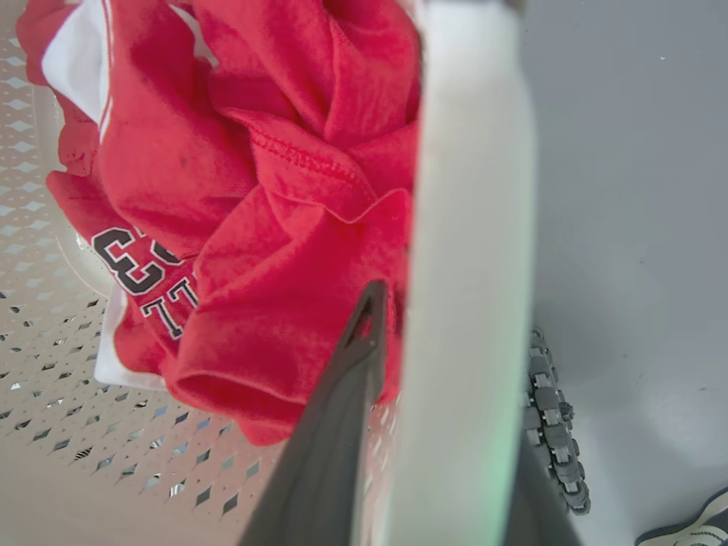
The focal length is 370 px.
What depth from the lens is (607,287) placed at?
1.310 ft

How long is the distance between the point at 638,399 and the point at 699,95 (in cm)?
34.9

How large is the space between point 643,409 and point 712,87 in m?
0.372

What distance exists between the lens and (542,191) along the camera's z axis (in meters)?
0.386

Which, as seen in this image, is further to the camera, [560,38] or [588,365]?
[588,365]

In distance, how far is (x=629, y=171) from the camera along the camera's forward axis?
354mm

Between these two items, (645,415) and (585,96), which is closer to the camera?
(585,96)

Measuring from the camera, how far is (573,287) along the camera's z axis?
16.18 inches

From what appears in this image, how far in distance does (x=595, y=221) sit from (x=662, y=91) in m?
0.137

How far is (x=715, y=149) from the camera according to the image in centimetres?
32.5

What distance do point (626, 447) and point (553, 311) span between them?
22.7 cm

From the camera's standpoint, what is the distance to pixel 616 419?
0.454 meters

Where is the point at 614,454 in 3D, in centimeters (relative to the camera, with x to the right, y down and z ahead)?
(33.8, 24.7, 47.2)

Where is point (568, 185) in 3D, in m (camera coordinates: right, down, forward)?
(0.216, -0.093, 0.376)

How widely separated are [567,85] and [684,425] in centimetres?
43.5

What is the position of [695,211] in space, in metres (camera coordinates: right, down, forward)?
(0.339, -0.064, 0.347)

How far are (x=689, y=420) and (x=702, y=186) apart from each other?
292mm

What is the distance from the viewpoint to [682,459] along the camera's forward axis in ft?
1.453

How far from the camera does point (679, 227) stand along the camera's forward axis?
1.168 ft

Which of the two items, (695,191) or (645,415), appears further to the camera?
(645,415)

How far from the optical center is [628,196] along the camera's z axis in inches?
14.22
